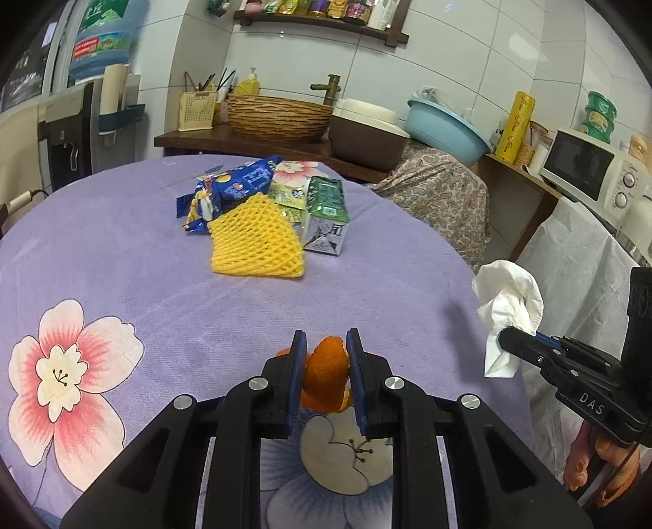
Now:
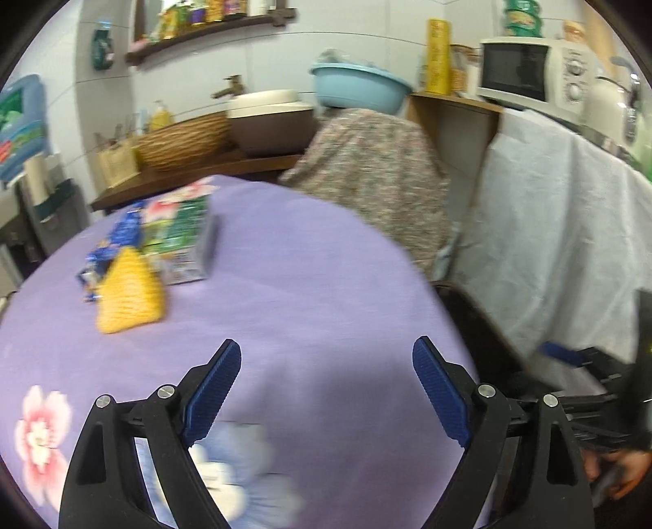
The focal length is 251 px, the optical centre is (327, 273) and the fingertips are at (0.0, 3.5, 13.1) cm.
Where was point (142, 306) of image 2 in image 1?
[283, 259]
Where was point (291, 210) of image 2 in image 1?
[405, 225]
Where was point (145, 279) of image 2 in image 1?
[290, 233]
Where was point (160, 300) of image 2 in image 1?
[301, 260]
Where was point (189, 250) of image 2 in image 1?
[341, 225]
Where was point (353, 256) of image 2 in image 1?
[459, 280]
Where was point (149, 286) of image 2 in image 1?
[296, 242]
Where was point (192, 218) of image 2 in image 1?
[338, 197]
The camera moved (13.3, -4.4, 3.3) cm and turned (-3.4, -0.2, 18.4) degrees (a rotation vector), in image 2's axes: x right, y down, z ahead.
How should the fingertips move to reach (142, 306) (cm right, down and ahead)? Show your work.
In image 1: (283, 259)
Lens distortion: too large to triangulate
Estimated depth ~ 18.4 cm
Right of the camera ~ -17.1 cm
Down from the camera ~ 3.1 cm
Offset = (right, down, depth) - fingertips = (-17.1, 3.1, 18.4) - (0.0, 3.5, 13.1) = (-17.1, -0.4, 5.3) cm
Between the fingers? no
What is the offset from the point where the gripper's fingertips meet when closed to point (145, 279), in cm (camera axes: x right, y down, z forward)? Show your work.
In image 1: (290, 233)
Lens distortion: too large to triangulate
Estimated depth ~ 19.9 cm
Right of the camera ~ -17.9 cm
Down from the camera ~ 0.6 cm
Offset = (right, down, depth) - fingertips = (-17.9, 0.6, 19.9) - (0.0, 3.5, 13.1) = (-17.9, -2.9, 6.8) cm
Between the fingers? no
